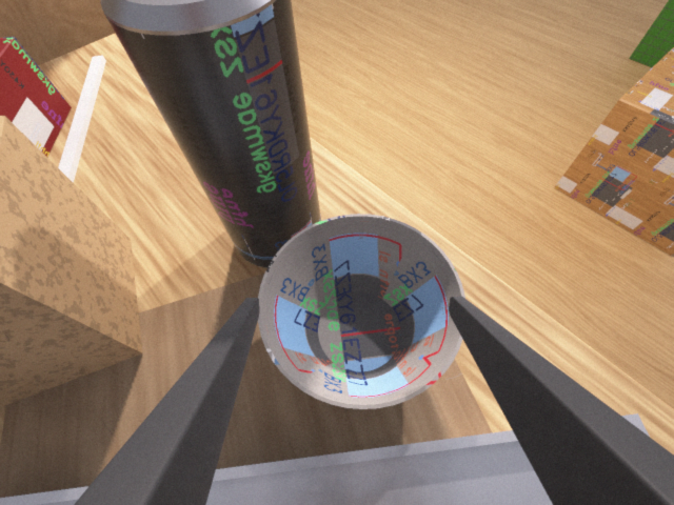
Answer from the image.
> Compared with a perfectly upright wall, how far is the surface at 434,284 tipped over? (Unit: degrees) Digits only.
25
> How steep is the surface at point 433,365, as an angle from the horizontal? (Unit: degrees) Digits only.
67
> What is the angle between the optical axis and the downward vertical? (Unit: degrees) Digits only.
31
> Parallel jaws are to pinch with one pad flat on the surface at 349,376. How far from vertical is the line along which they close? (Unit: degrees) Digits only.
63
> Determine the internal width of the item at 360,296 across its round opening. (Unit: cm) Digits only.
8.0
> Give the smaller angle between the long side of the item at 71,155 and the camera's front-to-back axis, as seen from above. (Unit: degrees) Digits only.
7
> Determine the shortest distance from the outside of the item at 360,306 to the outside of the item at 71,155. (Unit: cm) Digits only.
18.2
